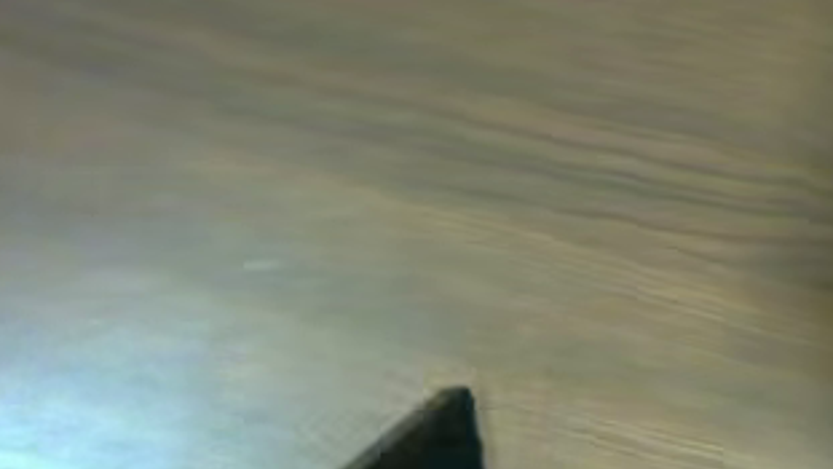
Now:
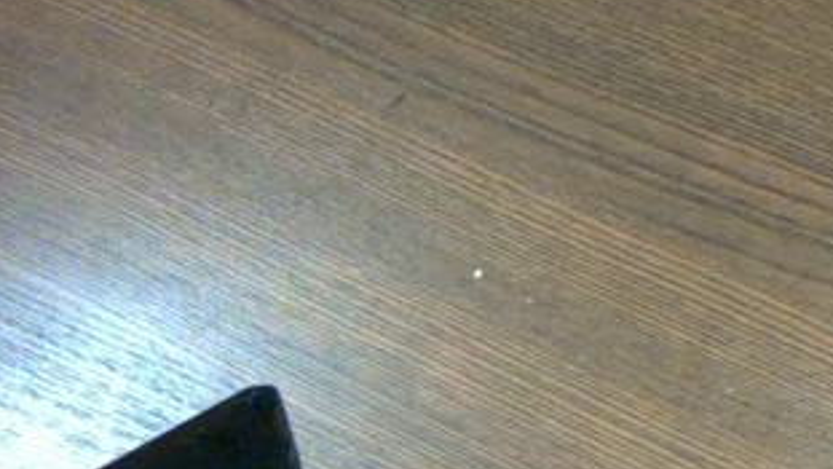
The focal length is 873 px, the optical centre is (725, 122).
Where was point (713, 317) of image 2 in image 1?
[504, 268]
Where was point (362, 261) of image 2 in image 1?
[151, 271]
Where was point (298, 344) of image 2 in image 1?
[100, 363]
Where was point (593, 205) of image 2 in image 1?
[372, 179]
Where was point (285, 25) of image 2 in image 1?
[39, 51]
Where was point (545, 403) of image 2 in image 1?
[353, 379]
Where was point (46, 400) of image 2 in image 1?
out of view
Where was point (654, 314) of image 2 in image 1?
[447, 275]
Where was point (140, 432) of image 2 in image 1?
out of view
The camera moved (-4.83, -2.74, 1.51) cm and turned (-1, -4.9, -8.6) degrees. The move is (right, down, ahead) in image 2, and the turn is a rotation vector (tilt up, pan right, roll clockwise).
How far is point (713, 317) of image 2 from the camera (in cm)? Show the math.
Same point in image 1: (504, 268)
Lens distortion: small
Corrected for the turn = (504, 268) rotated by (1, 4.9, 8.6) degrees = (564, 221)
Disparity in x = 564 − 713 = -149 px
Pixels from centre = 564 − 725 = -161 px
Depth = (focal length × move right − pixels from centre × move ahead) ÷ disparity = (873 × (-4.83) − (-161) × 1.51) ÷ (-149) = (-4216.59 − (-243.11)) ÷ (-149) = -3973.48 ÷ (-149) = 26.7 cm
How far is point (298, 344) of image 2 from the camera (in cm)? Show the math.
Same point in image 1: (100, 363)
Lens distortion: too large to triangulate
Depth by eye ≈ 27.4 cm
